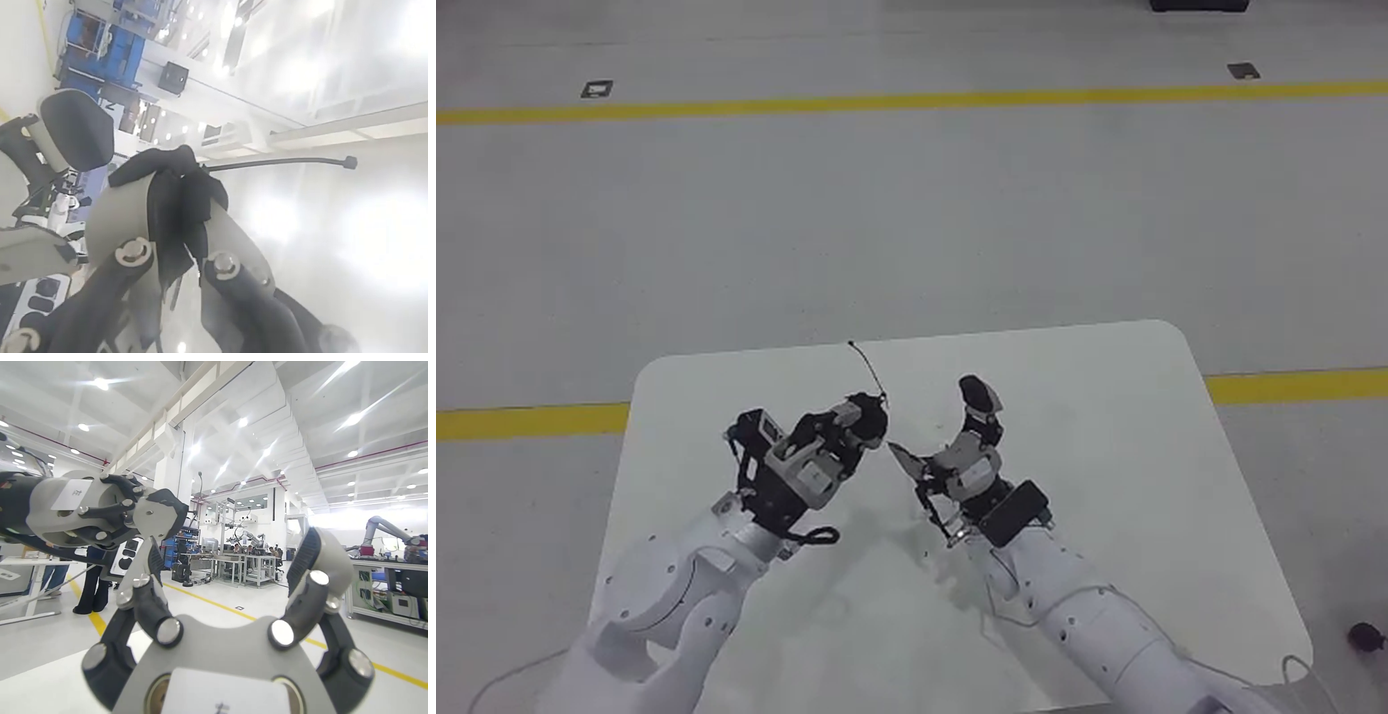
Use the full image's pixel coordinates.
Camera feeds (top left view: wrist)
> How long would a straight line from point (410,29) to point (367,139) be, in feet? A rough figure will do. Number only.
5
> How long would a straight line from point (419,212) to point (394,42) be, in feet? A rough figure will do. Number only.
7
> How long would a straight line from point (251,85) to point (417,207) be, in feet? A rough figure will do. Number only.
12
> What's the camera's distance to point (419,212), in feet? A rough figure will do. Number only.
13
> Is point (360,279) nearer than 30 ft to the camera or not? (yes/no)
Yes
